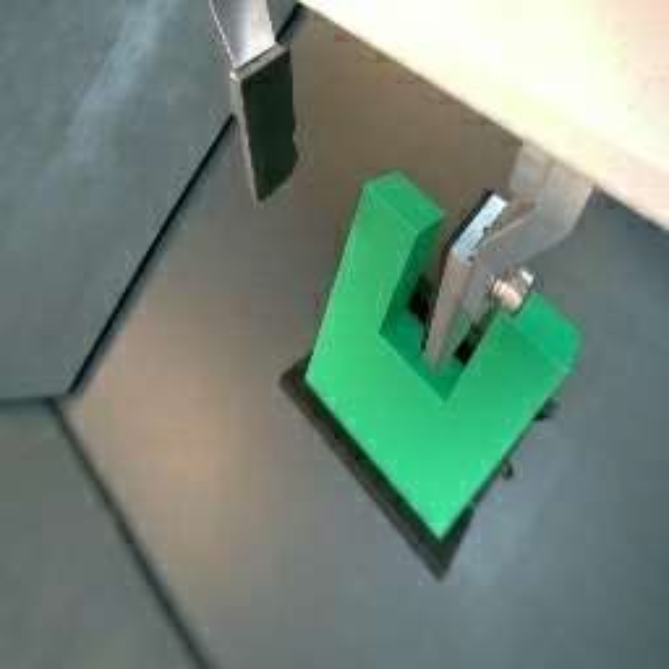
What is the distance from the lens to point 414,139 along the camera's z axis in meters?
0.277

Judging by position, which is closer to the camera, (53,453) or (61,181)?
(61,181)

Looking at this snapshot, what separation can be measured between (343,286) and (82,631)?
0.237 m

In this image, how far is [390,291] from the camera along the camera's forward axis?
0.619 ft

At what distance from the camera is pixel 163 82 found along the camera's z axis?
0.961 feet

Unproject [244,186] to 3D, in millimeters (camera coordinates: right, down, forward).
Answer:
(-63, -84, 310)

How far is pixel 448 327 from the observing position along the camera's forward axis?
12.6 cm

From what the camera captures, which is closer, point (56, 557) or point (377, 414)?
point (377, 414)

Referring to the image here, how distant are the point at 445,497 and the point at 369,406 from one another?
0.167 ft

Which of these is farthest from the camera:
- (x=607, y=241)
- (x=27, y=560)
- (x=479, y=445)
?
(x=27, y=560)

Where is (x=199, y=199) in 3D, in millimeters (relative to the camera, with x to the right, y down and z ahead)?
(-100, -79, 319)

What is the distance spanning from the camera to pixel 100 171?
295 millimetres

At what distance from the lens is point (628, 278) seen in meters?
0.230

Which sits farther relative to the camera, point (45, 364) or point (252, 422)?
point (45, 364)

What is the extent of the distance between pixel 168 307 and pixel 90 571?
0.148m

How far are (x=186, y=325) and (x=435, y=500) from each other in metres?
0.202

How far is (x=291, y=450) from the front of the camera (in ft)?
0.896

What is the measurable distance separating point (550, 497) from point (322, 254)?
0.587 feet

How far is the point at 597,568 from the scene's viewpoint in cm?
21.7

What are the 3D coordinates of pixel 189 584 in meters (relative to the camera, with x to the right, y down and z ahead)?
(-0.096, 0.130, 0.281)

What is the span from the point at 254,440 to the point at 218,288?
8.9 cm

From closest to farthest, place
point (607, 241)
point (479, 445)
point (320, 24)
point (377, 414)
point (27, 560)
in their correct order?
point (479, 445) < point (377, 414) < point (607, 241) < point (27, 560) < point (320, 24)

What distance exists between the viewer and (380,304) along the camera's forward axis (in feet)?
0.637
